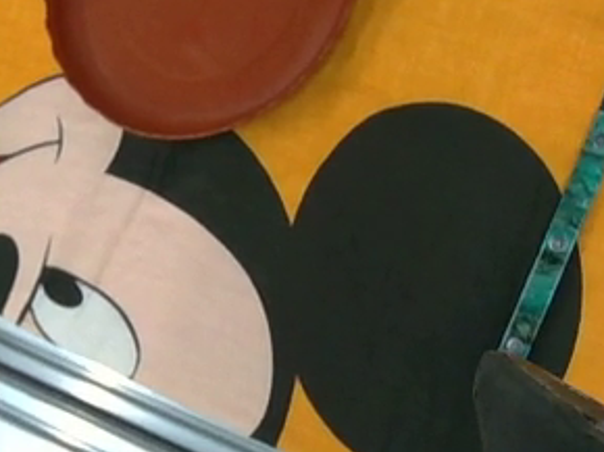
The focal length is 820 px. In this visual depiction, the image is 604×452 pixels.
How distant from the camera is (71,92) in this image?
433 millimetres

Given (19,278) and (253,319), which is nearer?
(253,319)

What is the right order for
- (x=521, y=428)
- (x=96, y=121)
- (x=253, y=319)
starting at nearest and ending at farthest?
1. (x=521, y=428)
2. (x=253, y=319)
3. (x=96, y=121)

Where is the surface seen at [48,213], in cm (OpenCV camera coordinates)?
(-13.5, -0.7, 42.7)

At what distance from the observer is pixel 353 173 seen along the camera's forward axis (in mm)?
382

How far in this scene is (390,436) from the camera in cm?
36.0

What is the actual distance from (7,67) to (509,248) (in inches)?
11.26

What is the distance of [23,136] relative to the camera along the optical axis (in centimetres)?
43.8

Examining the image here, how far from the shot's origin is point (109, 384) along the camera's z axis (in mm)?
404

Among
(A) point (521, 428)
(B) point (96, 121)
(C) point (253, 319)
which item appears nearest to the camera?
(A) point (521, 428)

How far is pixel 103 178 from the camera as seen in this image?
42.0cm

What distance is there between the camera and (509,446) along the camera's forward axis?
13.3cm

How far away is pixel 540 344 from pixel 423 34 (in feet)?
0.486

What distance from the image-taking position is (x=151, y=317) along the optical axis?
1.318 ft

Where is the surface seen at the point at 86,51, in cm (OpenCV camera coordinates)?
(-11.4, -9.2, 42.7)

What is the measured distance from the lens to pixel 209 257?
0.397 meters

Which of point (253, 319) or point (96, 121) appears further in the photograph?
point (96, 121)

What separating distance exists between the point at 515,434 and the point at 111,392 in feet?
1.004

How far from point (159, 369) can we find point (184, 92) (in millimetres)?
138

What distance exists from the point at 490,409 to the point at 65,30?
35.2 cm

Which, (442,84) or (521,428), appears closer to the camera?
(521,428)

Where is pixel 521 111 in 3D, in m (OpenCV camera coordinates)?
(0.095, -0.050, 0.363)

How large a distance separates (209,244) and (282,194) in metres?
0.044
